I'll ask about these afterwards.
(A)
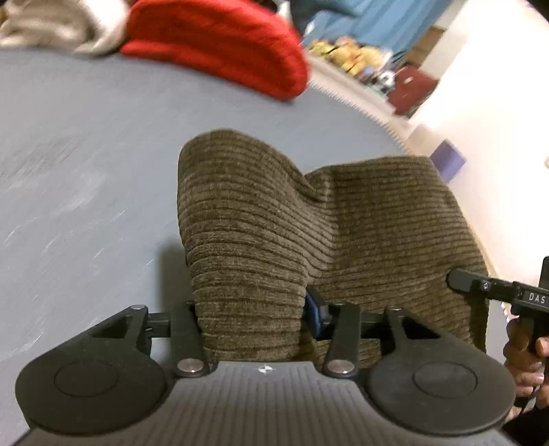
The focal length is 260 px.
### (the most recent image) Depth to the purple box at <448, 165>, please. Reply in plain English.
The camera sees the purple box at <448, 165> at a depth of 125.5cm.

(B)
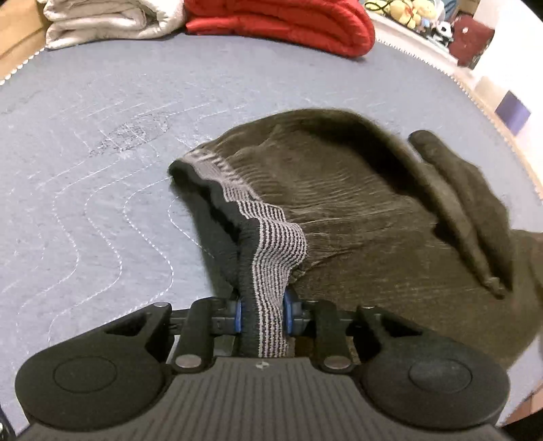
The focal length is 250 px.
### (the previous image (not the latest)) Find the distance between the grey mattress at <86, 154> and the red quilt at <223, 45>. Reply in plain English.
In the real scene, the grey mattress at <86, 154> and the red quilt at <223, 45> are separated by 56.6cm, point to point.

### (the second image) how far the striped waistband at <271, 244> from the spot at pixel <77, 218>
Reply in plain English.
The segment joining the striped waistband at <271, 244> and the spot at pixel <77, 218> has a length of 23.4cm.

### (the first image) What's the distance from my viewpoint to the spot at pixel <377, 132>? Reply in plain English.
Along the camera's viewing axis, the spot at pixel <377, 132> is 116.0cm out.

